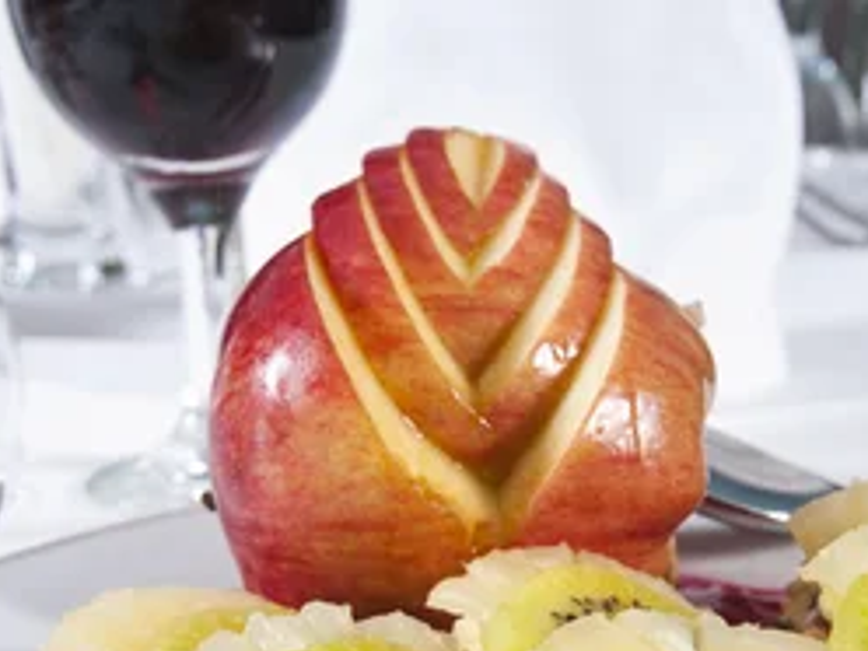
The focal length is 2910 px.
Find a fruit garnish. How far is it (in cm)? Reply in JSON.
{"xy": [449, 386], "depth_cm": 49.6}
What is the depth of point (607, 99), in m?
0.71
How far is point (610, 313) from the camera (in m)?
0.50
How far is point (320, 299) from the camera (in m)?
0.50
